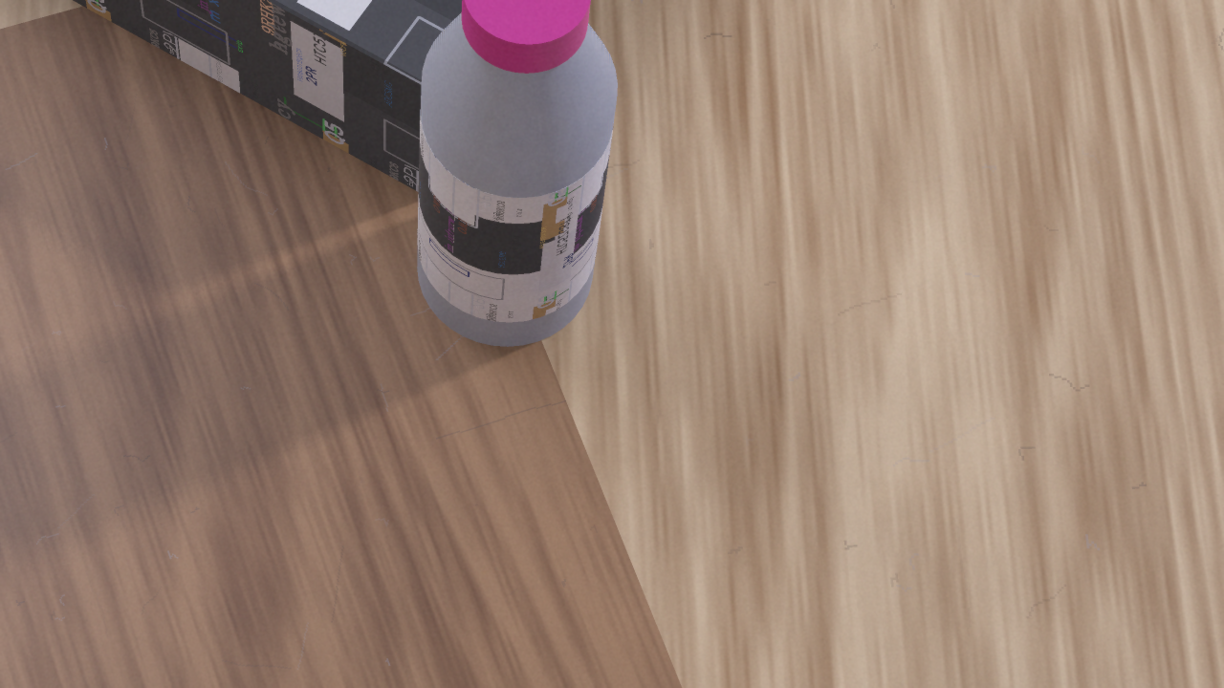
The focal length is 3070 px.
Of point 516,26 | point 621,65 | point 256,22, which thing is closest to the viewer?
point 516,26

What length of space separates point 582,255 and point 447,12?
0.240 ft

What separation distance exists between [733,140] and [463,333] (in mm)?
98

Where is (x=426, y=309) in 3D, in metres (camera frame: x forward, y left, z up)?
(0.833, 0.050, 0.009)

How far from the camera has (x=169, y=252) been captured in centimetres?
83.6

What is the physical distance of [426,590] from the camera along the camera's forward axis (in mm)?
798

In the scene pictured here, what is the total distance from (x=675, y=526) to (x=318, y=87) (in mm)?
153

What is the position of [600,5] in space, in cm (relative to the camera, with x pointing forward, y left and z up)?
(88.0, 0.3, 9.7)

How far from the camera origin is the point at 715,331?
0.837m

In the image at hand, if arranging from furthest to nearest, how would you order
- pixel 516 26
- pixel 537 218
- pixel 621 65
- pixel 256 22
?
pixel 621 65 → pixel 256 22 → pixel 537 218 → pixel 516 26

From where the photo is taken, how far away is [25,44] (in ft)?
2.825

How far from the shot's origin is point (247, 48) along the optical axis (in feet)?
2.732

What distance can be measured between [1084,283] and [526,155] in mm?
191

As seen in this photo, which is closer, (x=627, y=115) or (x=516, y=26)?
(x=516, y=26)

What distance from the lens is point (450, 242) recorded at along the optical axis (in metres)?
0.787

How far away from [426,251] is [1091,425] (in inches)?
7.33

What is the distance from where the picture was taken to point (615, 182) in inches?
33.66

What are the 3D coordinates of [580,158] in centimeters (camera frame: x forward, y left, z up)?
(74.8, 0.8, 4.5)

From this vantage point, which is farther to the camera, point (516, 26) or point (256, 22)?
point (256, 22)

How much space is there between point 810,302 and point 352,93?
0.138 meters

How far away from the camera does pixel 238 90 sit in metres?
0.857

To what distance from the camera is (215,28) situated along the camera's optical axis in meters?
0.833
